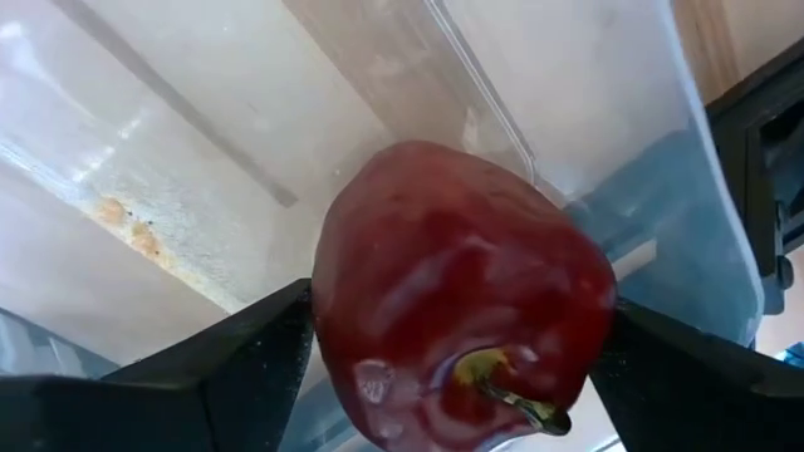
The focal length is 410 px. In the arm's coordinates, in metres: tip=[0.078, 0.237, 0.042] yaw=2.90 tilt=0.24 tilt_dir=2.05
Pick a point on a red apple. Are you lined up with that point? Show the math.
Red apple: pixel (459, 295)
Going straight down, the gripper lands at: (447, 298)
Gap right in the image ≈ -0.005 m (measured in the arm's xy plane; from this camera angle, the point appears right of the landing spot)
Gap up in the image ≈ 0.024 m
Image right, in the arm's axes = (cos(yaw), sin(yaw)) = (cos(2.90), sin(2.90)) = (-0.971, 0.239)
Image up, in the arm's axes = (-sin(yaw), cos(yaw)) = (-0.239, -0.971)
Move = gap right * image right + gap up * image up = -0.005 * (-0.971, 0.239) + 0.024 * (-0.239, -0.971) = (-0.001, -0.024) m
New position = tip + move = (0.078, 0.237) + (-0.001, -0.024) = (0.077, 0.213) m
Length of the move = sqrt((-0.001)^2 + (-0.024)^2) = 0.024 m
Lined up (within 0.02 m)? 0.024 >= 0.02, so no
